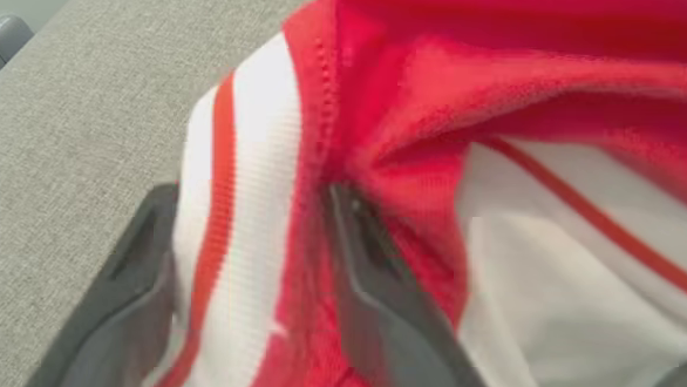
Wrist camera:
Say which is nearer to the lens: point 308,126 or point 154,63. Point 308,126
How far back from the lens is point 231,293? 9.4 centimeters
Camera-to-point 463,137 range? 10.5 centimeters
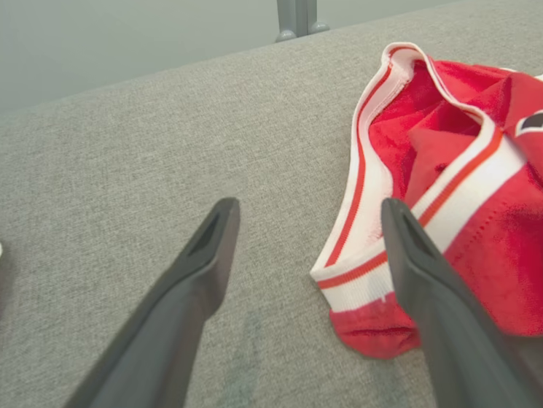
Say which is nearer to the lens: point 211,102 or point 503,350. Point 503,350
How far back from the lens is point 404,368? 13.0 centimeters
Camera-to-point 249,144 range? 21.7 centimeters
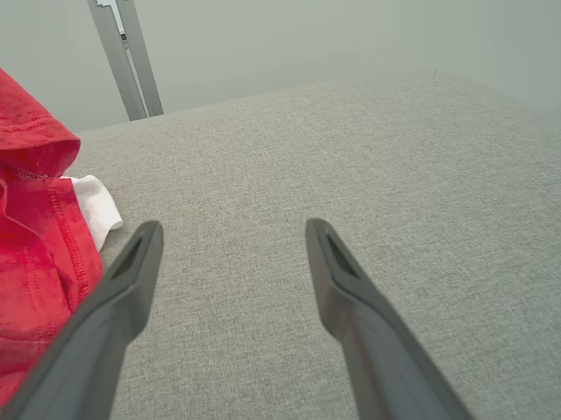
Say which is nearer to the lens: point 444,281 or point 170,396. Point 170,396
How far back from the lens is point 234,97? 75.2 centimeters
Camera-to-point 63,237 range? 21.0 centimeters
